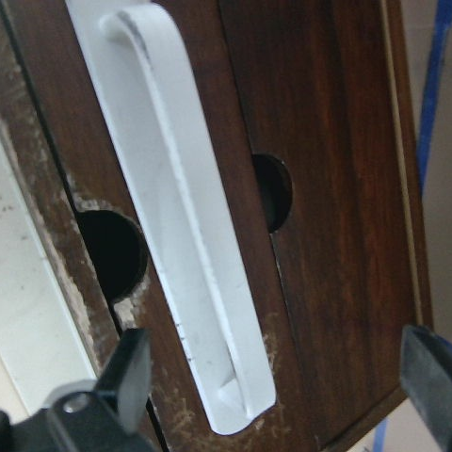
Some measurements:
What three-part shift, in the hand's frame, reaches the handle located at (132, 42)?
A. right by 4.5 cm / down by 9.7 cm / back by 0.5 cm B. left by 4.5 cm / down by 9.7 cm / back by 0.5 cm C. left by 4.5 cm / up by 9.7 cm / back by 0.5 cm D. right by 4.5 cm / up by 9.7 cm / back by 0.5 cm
C. left by 4.5 cm / up by 9.7 cm / back by 0.5 cm
